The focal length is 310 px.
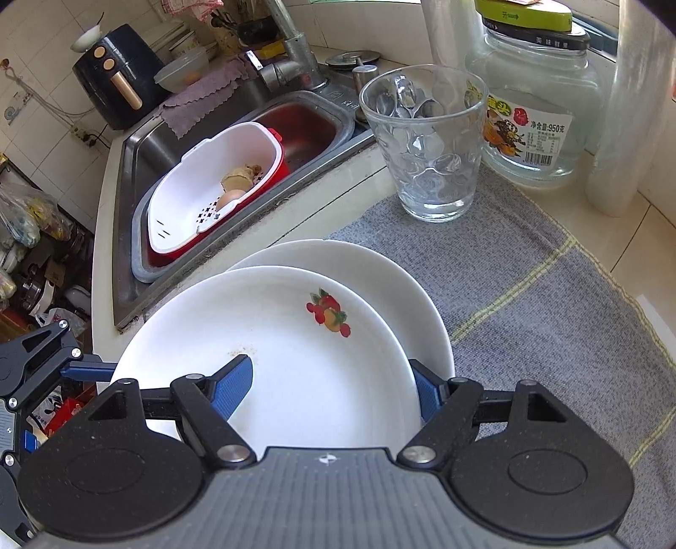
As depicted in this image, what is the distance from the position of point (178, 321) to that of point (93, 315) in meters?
0.271

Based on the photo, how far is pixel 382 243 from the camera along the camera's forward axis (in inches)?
8.90

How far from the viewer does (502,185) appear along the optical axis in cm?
21.5

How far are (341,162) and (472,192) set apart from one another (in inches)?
5.40

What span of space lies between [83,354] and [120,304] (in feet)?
0.512

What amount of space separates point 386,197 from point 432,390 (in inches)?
7.26

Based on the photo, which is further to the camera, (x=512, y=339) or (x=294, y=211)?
(x=294, y=211)

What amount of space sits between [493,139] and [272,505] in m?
0.264

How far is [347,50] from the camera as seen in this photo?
0.452 meters

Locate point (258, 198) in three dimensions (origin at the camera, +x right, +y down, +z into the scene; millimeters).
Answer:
(-68, -90, 299)

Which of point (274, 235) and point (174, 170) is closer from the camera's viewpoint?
point (274, 235)

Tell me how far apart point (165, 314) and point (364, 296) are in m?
0.114

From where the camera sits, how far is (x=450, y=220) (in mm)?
218

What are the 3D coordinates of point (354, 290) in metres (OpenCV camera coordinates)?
(0.015, 0.001, 0.172)

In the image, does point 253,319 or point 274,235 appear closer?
point 253,319

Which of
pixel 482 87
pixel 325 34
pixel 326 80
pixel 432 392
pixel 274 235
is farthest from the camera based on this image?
pixel 325 34

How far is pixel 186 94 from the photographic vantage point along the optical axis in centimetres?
63.7

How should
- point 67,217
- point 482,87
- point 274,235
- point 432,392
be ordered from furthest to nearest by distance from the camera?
1. point 67,217
2. point 274,235
3. point 482,87
4. point 432,392

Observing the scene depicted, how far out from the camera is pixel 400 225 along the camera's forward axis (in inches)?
9.02

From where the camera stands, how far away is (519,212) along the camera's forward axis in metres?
0.202

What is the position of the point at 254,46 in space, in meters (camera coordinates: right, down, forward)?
(-0.177, -0.594, 0.582)

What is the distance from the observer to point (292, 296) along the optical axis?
161 mm

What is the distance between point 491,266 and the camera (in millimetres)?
192
